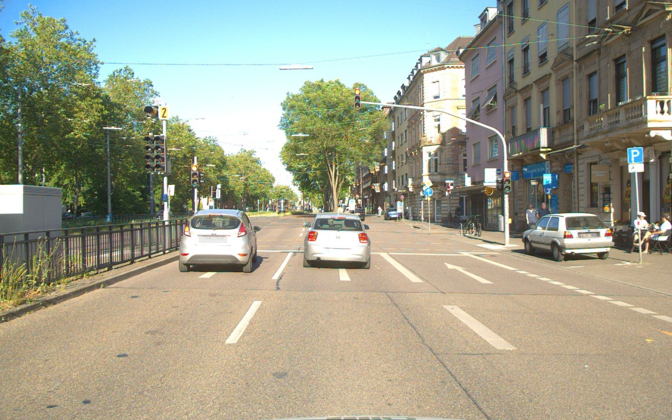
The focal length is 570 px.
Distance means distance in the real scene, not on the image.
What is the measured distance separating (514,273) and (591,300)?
4.01 metres

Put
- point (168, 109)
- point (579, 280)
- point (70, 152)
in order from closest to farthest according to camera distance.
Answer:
point (579, 280) < point (168, 109) < point (70, 152)

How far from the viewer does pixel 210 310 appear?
8.34 m

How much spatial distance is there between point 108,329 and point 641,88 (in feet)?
65.1

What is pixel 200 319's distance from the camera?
25.5 feet

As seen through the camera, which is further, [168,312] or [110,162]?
[110,162]

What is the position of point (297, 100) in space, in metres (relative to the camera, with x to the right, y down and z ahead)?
(-5.94, -13.69, 76.46)

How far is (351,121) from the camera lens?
75.3 meters

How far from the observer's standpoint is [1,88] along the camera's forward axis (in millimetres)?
43584

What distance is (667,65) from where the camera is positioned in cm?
1867

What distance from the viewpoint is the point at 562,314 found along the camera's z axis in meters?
8.79

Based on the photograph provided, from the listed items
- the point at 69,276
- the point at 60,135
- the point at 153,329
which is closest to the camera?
the point at 153,329

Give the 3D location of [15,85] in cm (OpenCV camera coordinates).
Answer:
(-2746, -971, 4765)

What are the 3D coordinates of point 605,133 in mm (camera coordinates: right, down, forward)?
(9727, -2549, 20828)

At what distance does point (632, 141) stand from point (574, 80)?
6564 mm

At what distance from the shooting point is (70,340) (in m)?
6.44

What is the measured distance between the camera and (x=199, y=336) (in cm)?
669

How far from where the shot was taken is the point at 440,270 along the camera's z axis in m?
14.9

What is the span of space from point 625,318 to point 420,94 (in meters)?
56.5

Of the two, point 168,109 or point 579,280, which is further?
point 168,109

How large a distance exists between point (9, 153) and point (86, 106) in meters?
7.32

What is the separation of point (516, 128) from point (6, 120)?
41.6m

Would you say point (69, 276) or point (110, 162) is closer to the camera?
point (69, 276)
